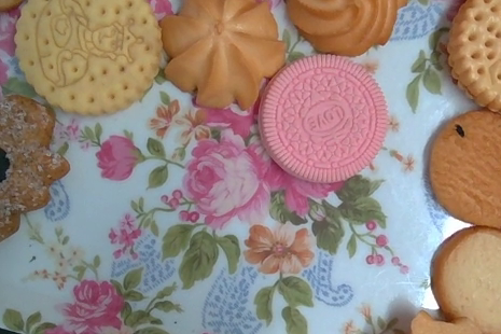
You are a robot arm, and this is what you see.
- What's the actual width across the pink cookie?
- Edge to edge, the pink cookie spans 45 mm.
